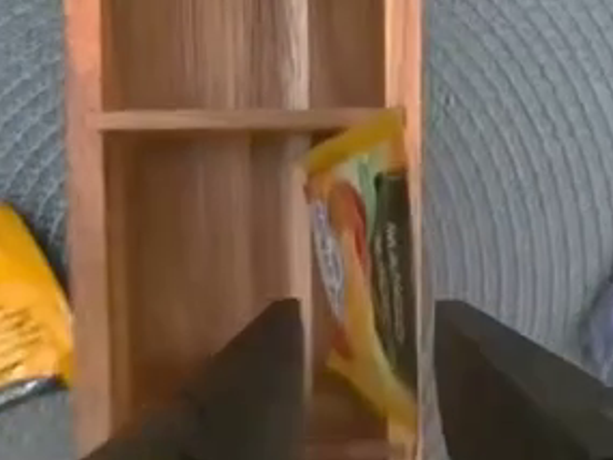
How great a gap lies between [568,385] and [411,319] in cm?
7.1

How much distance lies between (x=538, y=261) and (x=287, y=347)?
145 millimetres

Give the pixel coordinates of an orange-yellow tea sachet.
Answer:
[362,259]

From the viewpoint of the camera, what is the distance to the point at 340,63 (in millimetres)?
185

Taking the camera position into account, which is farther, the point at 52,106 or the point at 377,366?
the point at 52,106

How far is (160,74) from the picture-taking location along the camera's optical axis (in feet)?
0.623

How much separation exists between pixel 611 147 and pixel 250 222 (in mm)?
111

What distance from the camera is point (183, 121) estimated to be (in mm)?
155

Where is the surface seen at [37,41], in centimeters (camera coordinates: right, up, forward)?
(-7.7, 5.4, 19.7)

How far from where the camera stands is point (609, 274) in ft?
0.699

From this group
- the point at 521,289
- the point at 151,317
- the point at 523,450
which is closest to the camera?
the point at 523,450

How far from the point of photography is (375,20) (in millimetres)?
161

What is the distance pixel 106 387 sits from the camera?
0.158 metres

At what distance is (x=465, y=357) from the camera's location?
0.300 feet

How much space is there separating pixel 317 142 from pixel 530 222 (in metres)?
0.072

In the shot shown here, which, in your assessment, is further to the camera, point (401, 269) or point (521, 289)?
point (521, 289)

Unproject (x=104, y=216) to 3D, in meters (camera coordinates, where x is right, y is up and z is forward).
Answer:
(-0.045, 0.003, 0.155)

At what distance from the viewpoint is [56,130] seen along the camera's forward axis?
200mm
